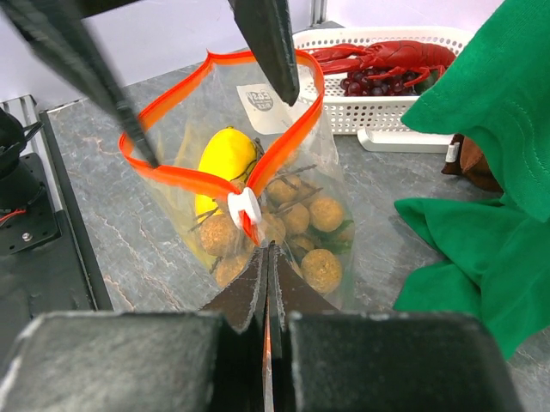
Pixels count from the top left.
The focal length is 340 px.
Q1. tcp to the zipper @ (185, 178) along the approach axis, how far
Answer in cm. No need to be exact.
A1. 4

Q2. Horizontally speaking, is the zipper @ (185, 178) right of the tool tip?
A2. Nope

